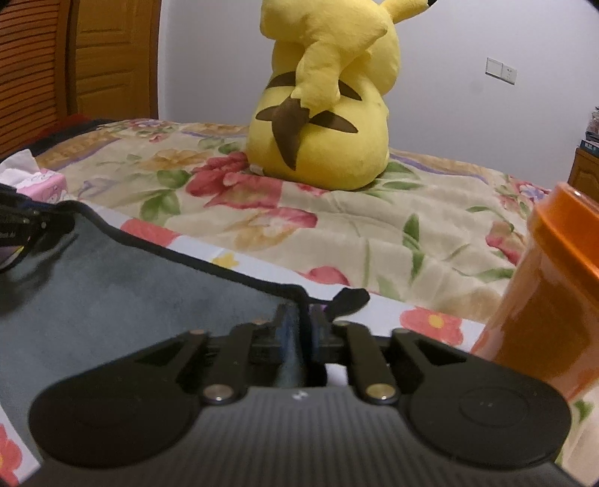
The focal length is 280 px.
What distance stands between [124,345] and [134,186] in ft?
1.13

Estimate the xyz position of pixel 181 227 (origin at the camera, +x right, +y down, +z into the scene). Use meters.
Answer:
(-0.140, -0.021, 0.300)

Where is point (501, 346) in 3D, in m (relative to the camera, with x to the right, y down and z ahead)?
(0.082, 0.041, 0.086)

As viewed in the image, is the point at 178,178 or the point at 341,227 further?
the point at 178,178

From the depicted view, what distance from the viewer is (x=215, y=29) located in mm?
1160

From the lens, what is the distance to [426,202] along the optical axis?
1.299 ft

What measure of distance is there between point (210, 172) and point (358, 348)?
0.39 metres

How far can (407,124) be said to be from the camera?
1194mm

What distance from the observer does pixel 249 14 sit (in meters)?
1.07

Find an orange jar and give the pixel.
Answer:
[553,300]

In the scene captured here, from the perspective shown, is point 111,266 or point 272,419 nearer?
point 272,419

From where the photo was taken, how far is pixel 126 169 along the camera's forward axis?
445mm

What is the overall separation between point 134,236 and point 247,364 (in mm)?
220

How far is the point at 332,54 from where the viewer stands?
11.46 inches

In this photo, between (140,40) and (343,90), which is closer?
(343,90)

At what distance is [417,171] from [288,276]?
43.5 centimetres

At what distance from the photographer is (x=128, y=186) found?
1.260ft

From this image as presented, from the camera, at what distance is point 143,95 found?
4.377ft
